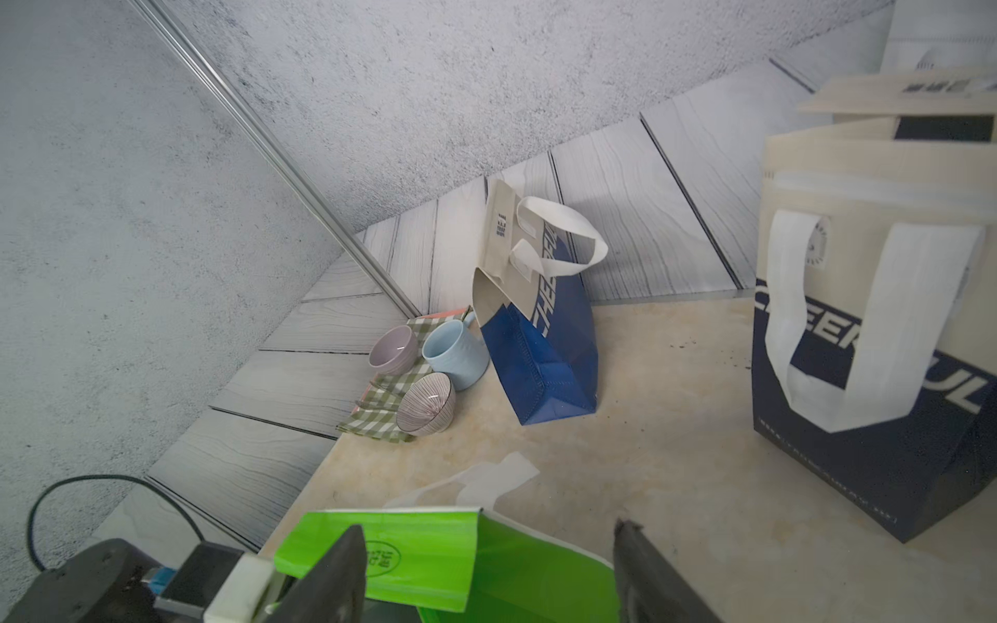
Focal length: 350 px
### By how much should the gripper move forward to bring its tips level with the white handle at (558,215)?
0.354m

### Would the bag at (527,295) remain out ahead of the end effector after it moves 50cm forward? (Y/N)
N

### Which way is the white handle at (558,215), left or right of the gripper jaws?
right

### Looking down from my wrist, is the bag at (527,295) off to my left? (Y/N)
N

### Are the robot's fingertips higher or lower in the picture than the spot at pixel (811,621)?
higher

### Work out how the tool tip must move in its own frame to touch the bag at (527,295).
right 0.035m / down 0.049m / forward 0.292m

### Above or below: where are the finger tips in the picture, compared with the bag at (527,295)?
below

